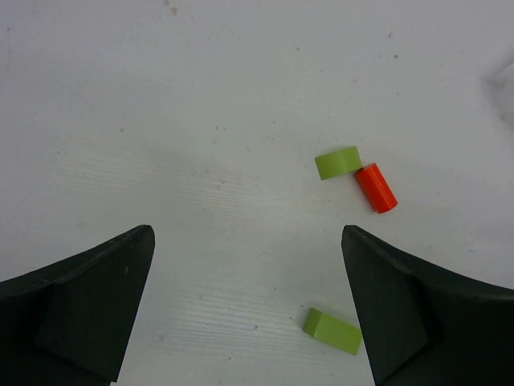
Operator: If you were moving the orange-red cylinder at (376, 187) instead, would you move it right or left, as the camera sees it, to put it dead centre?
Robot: Left.
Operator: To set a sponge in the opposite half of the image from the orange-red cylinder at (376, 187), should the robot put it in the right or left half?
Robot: Left.
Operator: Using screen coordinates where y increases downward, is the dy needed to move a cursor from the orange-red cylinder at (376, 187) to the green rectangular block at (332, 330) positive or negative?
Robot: Positive.
